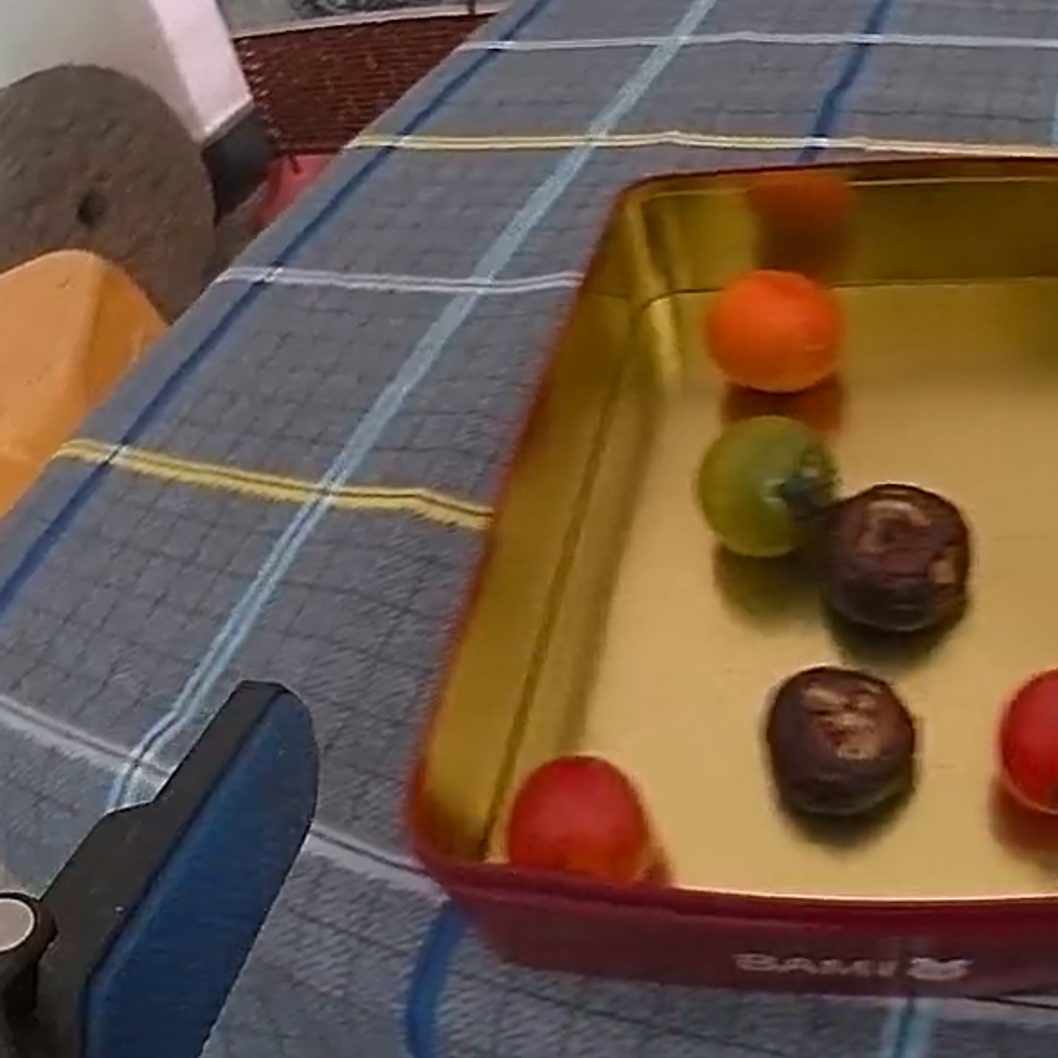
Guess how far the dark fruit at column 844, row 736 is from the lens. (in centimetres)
Roughly 22.6 cm from the viewpoint.

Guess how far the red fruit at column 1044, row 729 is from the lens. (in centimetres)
Roughly 21.6 cm from the viewpoint.

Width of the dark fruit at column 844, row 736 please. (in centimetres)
3.2 cm

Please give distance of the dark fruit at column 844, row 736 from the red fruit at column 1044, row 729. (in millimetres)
Best guess: 42 mm.

